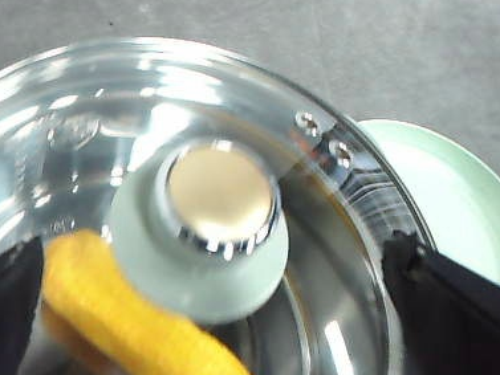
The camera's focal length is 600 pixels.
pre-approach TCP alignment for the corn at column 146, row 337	0.032 m to the left; 0.116 m down
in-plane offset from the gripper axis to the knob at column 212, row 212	0.001 m to the left; 0.026 m down
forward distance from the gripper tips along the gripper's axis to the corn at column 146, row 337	0.114 m
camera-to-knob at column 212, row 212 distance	0.205 m
